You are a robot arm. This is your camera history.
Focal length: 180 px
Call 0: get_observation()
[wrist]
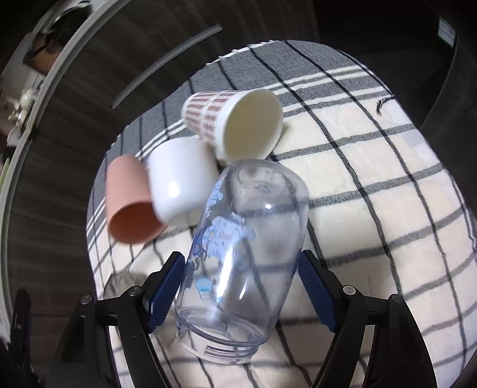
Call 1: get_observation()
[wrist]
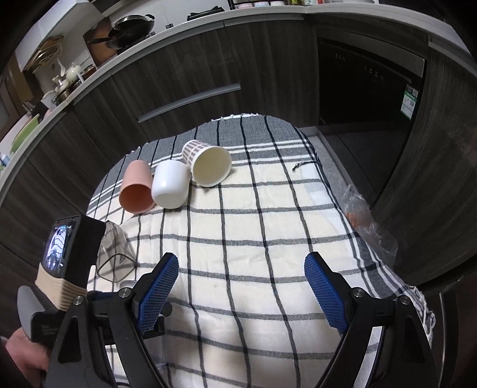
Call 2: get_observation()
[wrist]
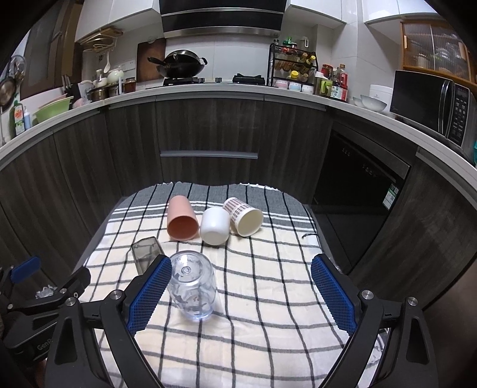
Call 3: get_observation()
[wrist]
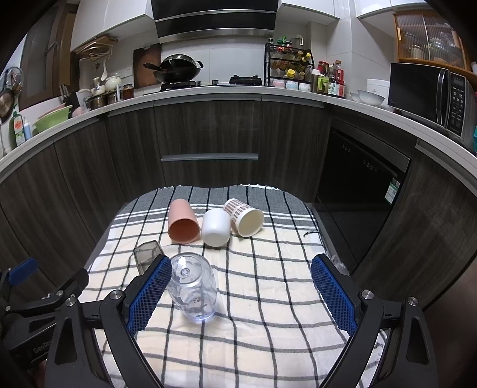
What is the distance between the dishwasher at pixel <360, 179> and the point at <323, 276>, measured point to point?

approx. 75.0 centimetres

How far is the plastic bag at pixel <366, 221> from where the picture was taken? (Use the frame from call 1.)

approx. 52.0 centimetres

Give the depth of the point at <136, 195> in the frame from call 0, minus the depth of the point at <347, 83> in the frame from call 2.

-64.8 centimetres

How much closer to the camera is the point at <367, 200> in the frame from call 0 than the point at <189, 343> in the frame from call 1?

5.0 centimetres

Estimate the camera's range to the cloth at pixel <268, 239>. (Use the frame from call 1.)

approx. 25.0 centimetres

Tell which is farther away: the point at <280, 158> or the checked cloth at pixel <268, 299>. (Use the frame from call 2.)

the point at <280, 158>

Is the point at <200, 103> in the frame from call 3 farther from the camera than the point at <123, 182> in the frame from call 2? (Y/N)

N

